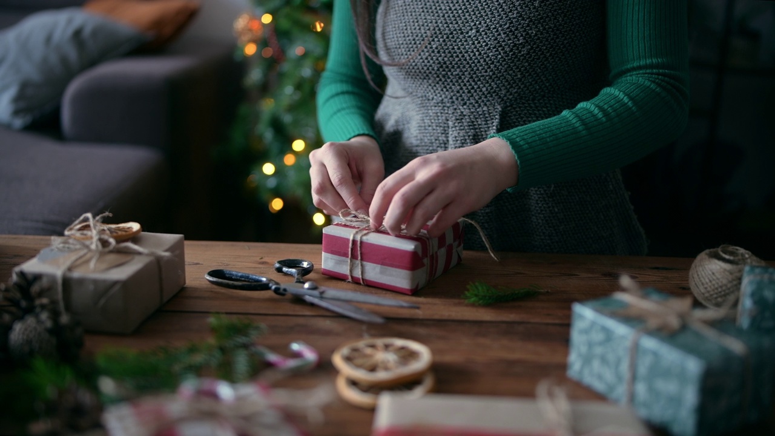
What does the scissors located at column 305, row 290 measure lengthwise? [m] Reply in plain English. Answer: Judging from the image, the scissors located at column 305, row 290 are about 0.212 meters long.
How long is the twine bow on gift located at column 367, row 229? [m] Reply in plain English. Answer: At its longest, the twine bow on gift located at column 367, row 229 measures roughly 0.154 meters.
Tell me the distance from the camera to the twine bow on gift located at column 367, row 229. [m] Reply in plain English. Answer: The range from the camera to the twine bow on gift located at column 367, row 229 is 0.963 meters.
